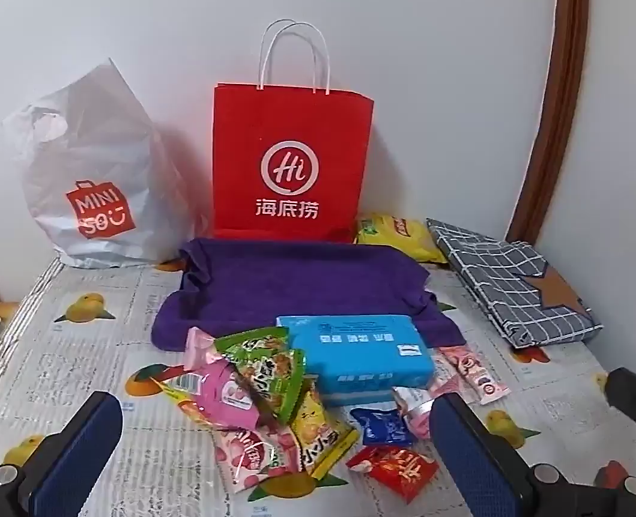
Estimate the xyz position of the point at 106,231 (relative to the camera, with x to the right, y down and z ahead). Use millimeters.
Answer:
(-307, -45, 478)

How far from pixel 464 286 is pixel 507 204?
0.314m

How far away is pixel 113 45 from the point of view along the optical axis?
46.1 cm

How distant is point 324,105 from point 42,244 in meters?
0.609

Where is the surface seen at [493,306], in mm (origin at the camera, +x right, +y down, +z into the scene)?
(269, 67, 516)

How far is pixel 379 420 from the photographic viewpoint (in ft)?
1.063

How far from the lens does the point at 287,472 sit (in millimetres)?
271

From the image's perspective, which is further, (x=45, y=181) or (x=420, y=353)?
(x=45, y=181)

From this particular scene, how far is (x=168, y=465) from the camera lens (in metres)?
0.267

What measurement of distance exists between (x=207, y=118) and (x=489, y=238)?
62.8cm

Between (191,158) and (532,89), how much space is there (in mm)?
712

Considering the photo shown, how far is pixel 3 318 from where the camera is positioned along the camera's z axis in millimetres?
591

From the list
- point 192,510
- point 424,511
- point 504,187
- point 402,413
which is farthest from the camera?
point 504,187

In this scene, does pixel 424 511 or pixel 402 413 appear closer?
pixel 424 511

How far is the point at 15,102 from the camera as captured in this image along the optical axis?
0.452 m

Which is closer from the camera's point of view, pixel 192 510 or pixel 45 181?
pixel 192 510

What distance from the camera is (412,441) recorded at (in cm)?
30.6

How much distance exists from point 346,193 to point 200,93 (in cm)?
29.0

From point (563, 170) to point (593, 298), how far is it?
0.928 feet

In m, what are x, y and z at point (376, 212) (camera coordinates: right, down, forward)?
(0.117, -0.091, 0.731)

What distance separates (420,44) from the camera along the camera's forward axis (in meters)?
0.567

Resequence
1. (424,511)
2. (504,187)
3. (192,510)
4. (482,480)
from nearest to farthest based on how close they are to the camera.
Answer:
(482,480)
(192,510)
(424,511)
(504,187)

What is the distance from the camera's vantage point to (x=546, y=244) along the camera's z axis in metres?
0.736
